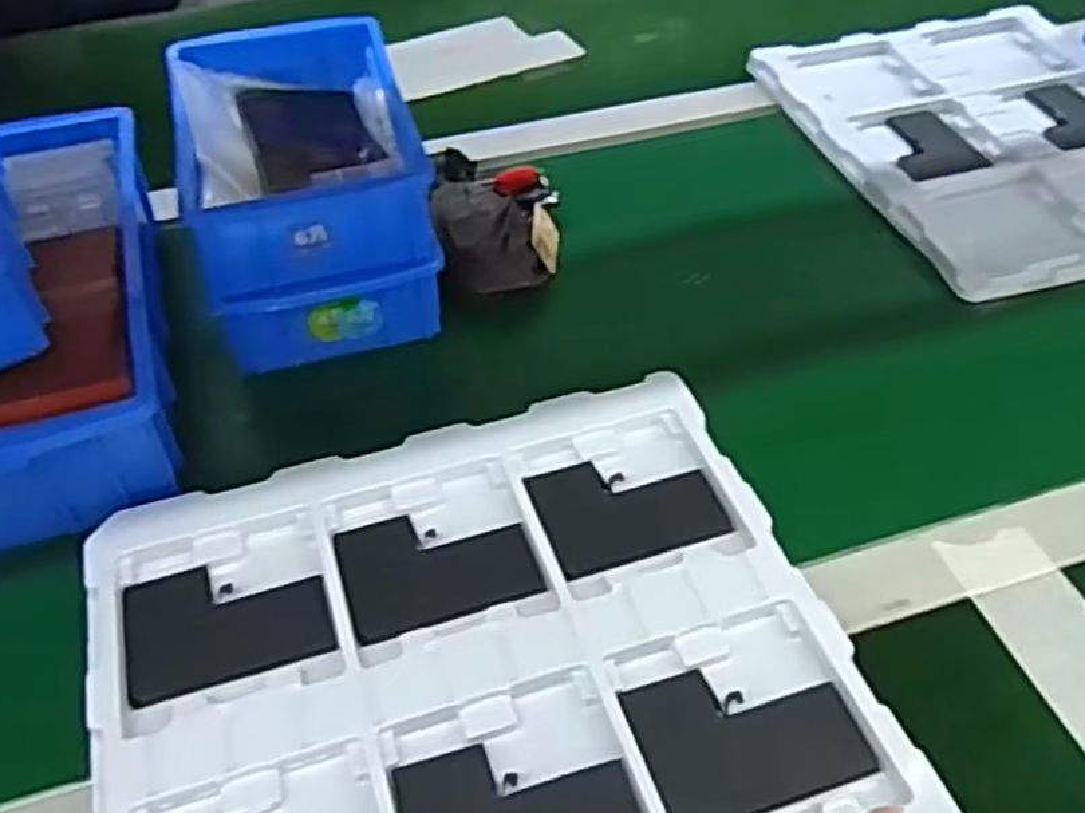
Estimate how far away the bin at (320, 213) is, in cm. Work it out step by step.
Opposite edges: (278, 25), (329, 284)
Physical span ≈ 16.1 cm
Span in pixels = √((329 - 278)² + (284 - 25)²) = 264 px
Focal length ≈ 980 px
Depth = focal length × physical span / span in pixels = 980 × 16.1 / 264 = 59.8 cm
